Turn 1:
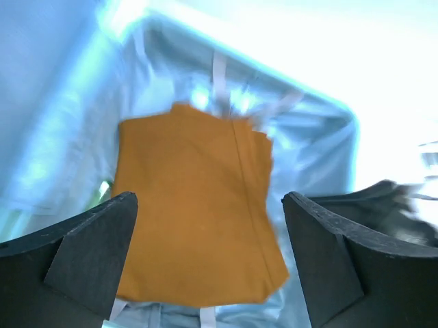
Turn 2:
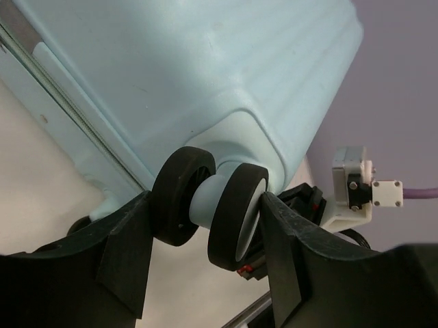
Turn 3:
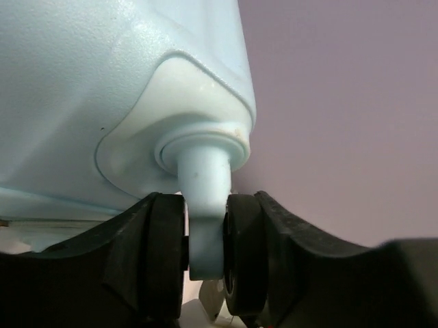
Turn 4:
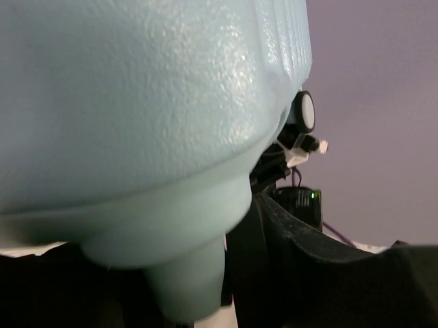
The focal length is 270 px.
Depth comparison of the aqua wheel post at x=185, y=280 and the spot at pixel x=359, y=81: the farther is the spot at pixel x=359, y=81.
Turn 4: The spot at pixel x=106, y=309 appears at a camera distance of 7 centimetres.
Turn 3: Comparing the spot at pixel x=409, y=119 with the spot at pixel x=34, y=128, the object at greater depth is the spot at pixel x=409, y=119.
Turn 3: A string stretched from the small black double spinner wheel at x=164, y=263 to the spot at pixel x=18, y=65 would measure 9 centimetres.
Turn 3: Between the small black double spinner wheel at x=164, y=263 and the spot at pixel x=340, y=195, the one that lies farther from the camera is the spot at pixel x=340, y=195.
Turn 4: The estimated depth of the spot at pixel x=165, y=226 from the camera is 7 centimetres.
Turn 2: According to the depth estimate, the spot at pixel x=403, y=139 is 58 centimetres from the camera.
